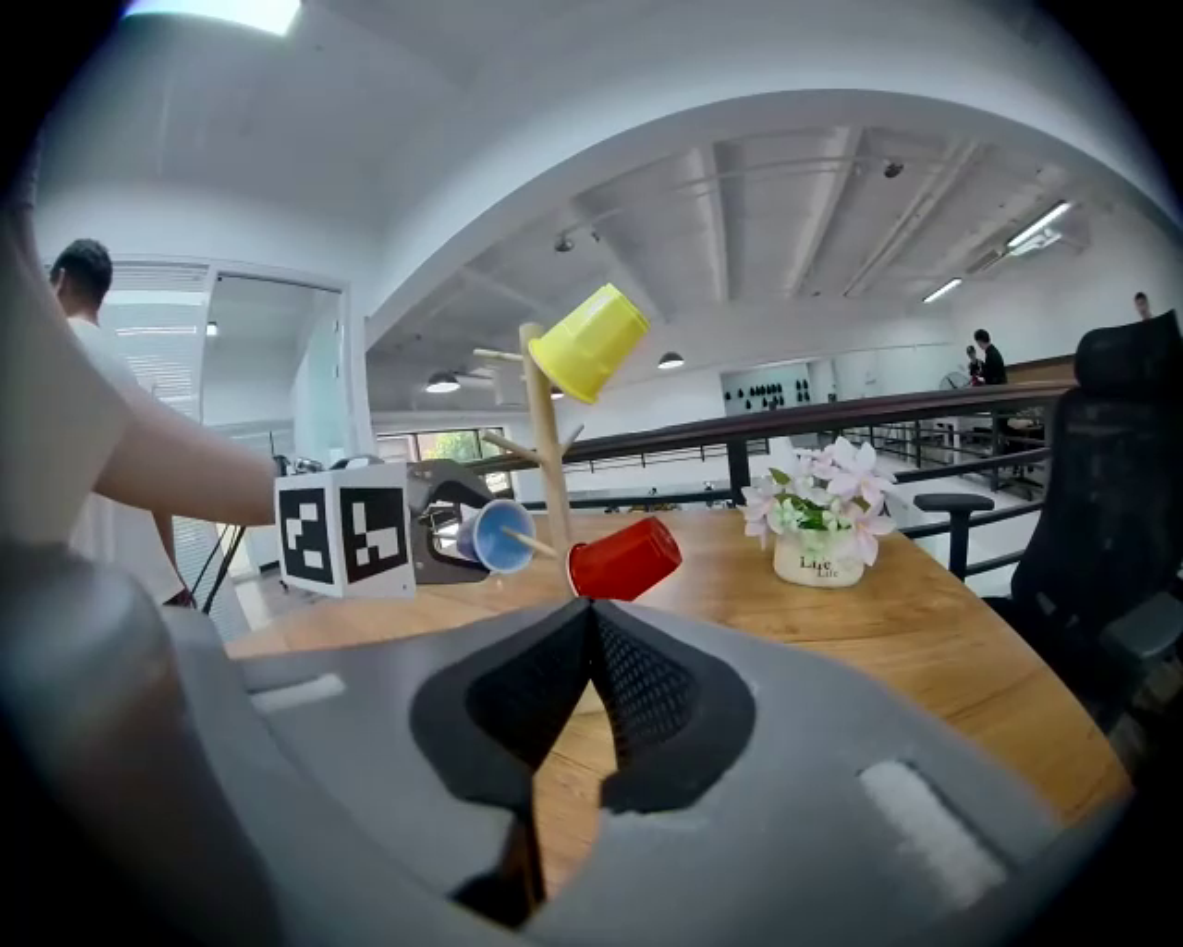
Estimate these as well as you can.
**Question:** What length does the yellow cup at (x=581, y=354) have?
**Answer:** 7.7cm.

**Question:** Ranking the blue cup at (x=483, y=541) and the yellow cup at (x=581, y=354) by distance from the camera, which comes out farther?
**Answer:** The blue cup.

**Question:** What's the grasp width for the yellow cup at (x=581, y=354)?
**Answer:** 5.3cm.

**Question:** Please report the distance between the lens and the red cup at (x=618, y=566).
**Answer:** 20.4cm.

